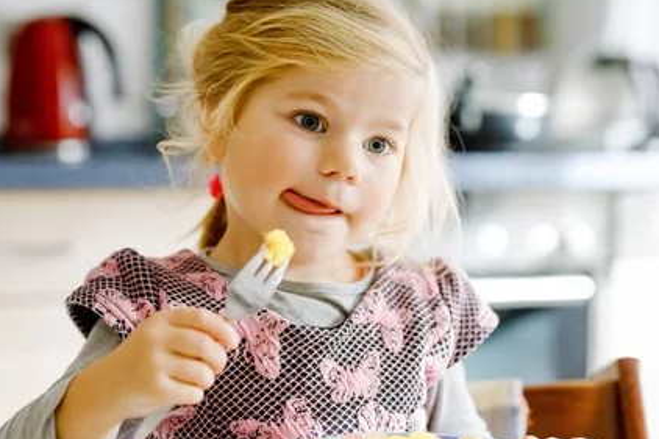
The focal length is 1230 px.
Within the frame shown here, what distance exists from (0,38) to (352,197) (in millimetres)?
1789

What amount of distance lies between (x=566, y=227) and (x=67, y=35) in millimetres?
1037

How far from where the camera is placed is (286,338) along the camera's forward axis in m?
1.07

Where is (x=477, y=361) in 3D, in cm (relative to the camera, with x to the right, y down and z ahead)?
(29, 28, 239)

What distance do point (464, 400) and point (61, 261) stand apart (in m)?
1.12

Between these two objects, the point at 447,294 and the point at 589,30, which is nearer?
the point at 447,294

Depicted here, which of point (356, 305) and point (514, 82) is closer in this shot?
point (356, 305)

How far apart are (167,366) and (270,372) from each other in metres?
0.28

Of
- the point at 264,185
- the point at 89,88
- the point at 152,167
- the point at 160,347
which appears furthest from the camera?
the point at 89,88

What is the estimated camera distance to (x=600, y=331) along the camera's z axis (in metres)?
2.39

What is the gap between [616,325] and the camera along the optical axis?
2.40 meters

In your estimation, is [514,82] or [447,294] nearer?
[447,294]

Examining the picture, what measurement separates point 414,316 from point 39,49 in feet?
4.71

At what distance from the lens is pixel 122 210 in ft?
7.03

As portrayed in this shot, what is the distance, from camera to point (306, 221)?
1038 millimetres

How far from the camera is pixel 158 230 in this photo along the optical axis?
216 cm

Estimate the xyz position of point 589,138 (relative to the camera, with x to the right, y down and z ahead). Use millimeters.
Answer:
(582, -182, 2744)

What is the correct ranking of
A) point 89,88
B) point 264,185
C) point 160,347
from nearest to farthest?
1. point 160,347
2. point 264,185
3. point 89,88

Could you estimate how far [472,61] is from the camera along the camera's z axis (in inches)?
113

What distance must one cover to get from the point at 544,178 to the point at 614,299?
0.95 ft

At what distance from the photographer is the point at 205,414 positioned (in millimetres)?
1041

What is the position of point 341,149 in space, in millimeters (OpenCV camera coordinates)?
(10, -58, 1017)

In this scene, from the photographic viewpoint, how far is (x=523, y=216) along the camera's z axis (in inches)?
92.5
